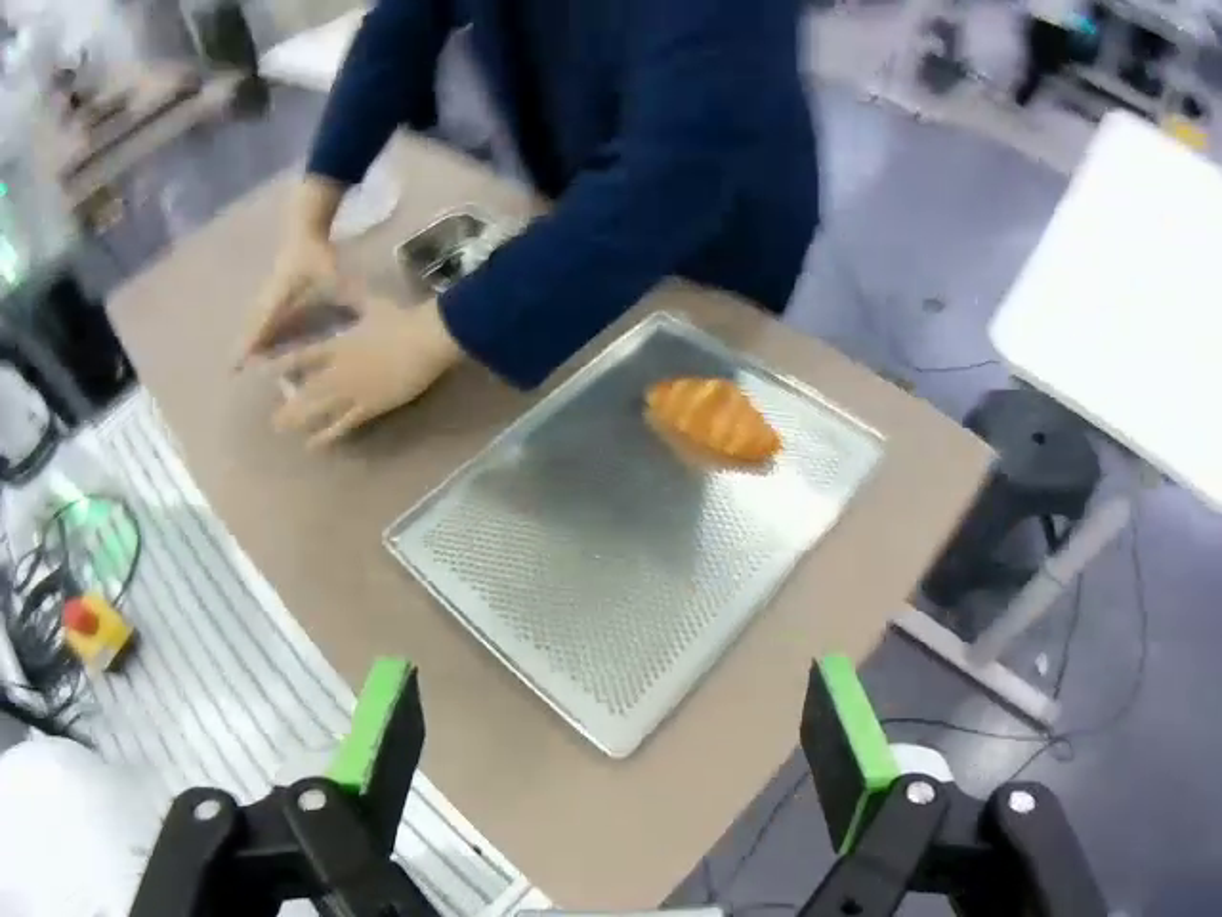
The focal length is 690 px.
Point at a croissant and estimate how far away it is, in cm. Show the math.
Location: (711, 411)
Endpoints: (656, 386), (780, 445)
Span in pixels = √((780 - 656)² + (445 - 386)²) = 137 px
Physical span ≈ 13.6 cm
Depth = focal length · physical span / span in pixels = 690 · 13.6 / 137 = 68.5 cm
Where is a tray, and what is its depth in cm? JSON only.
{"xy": [604, 562], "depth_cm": 61.2}
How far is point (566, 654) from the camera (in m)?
0.563
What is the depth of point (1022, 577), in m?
1.458
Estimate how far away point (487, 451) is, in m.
0.686
